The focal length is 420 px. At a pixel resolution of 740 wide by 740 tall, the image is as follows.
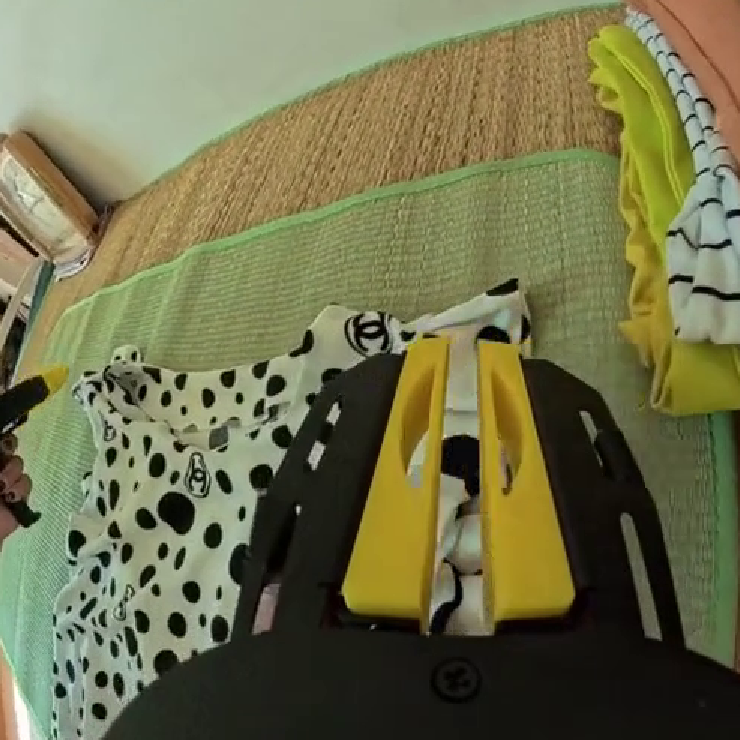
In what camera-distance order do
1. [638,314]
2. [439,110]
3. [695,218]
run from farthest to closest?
[439,110] → [638,314] → [695,218]

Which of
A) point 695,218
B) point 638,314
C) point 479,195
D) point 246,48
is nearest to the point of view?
point 695,218

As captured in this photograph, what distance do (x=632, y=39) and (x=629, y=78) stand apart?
2.27 inches

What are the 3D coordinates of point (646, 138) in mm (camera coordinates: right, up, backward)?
(132, 116, -159)

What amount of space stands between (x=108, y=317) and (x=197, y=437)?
0.356 m

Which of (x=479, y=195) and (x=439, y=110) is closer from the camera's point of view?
(x=479, y=195)

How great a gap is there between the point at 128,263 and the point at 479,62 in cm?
56.2

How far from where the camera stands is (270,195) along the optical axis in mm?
419

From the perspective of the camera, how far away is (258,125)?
52.0 cm

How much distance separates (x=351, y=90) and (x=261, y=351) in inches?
12.75

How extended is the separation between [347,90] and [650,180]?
395 millimetres

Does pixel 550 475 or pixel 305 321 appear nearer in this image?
pixel 550 475

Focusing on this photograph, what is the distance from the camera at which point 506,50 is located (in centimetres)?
32.1

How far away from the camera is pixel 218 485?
287 mm

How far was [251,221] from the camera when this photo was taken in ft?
1.367

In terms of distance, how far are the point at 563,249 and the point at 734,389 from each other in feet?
0.431

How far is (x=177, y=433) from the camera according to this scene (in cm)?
34.8

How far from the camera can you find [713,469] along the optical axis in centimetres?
13.5

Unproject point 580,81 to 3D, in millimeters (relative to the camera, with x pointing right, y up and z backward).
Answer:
(157, 231, -258)

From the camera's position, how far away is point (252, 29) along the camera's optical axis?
0.413 m

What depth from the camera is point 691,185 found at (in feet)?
0.460

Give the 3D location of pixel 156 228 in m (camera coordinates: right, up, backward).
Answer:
(-0.326, 0.204, -0.579)

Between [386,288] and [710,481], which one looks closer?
[710,481]
